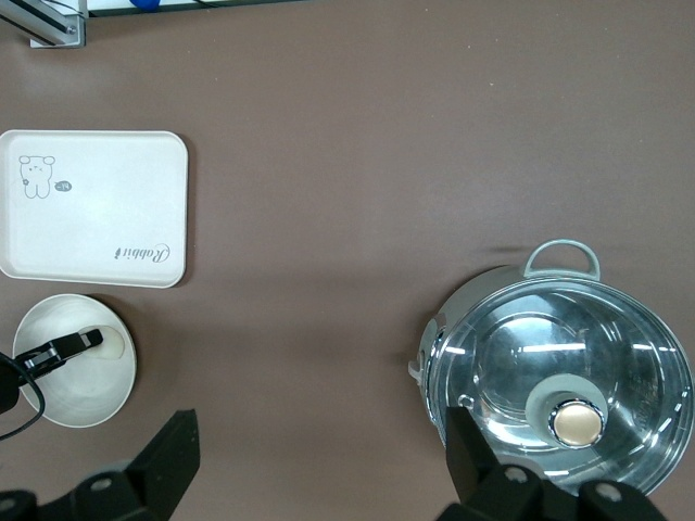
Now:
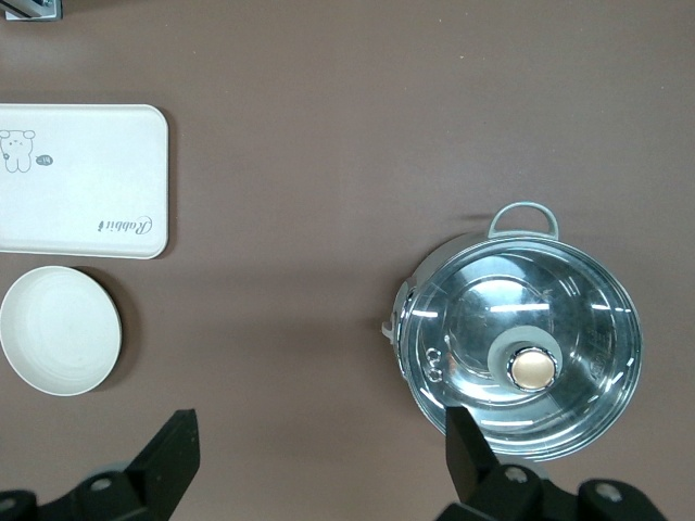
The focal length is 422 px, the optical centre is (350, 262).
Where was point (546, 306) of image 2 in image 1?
[582, 346]
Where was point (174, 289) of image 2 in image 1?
[190, 319]
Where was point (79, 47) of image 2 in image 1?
[101, 73]
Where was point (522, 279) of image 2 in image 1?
[557, 317]
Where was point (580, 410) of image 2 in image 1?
[623, 463]
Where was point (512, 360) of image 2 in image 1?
[554, 413]
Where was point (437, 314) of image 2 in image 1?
[464, 351]
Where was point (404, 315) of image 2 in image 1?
[433, 355]
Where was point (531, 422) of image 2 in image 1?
[567, 472]
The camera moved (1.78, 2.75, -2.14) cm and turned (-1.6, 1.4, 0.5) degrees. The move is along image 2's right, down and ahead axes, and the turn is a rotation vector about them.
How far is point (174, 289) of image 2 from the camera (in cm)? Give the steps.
Same point in image 1: (190, 319)
Lens distortion: small
Corrected for the turn = (190, 319) rotated by (1.6, -1.4, -0.5) degrees = (179, 309)
Disparity in y = 309 - 289 = 20 px
Pixels from centre = 309 - 262 = 47 px
Depth = (focal length · move down - pixels from centre · move ahead) / disparity = (422 · 2.75 - 47 · (-2.14)) / 20 = (1160.5 - (-100.58)) / 20 = 1261.08 / 20 = 63.1 cm
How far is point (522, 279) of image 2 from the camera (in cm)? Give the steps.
Same point in image 1: (557, 317)
Lens distortion: small
Corrected for the turn = (557, 317) rotated by (1.6, -1.4, -0.5) degrees = (544, 303)
Disparity in y = 303 - 279 = 24 px
Pixels from centre = 303 - 262 = 41 px
Depth = (focal length · move down - pixels from centre · move ahead) / disparity = (422 · 2.75 - 41 · (-2.14)) / 24 = (1160.5 - (-87.74)) / 24 = 1248.24 / 24 = 52.0 cm
